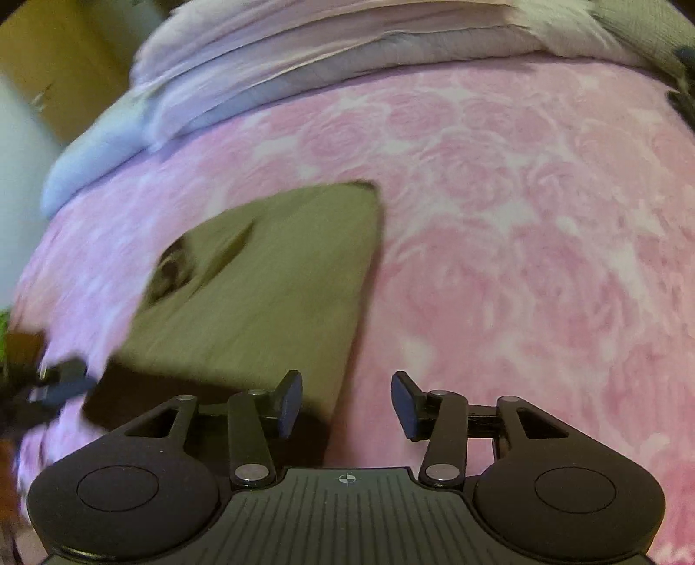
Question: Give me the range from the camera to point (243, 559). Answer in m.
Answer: ~0.034 m

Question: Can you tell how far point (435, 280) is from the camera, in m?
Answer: ~0.273 m

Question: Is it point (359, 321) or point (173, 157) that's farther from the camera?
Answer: point (173, 157)

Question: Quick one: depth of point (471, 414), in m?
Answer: ~0.082 m

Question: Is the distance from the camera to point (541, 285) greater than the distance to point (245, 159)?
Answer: no

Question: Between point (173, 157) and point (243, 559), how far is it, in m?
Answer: ~0.750 m

